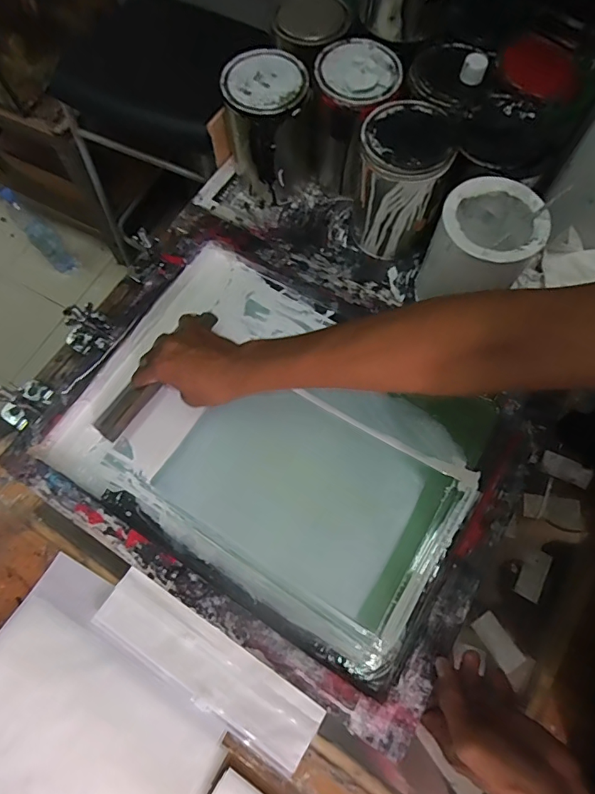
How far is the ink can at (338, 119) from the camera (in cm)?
62.0
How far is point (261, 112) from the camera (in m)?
0.57
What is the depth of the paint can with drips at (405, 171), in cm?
58.1
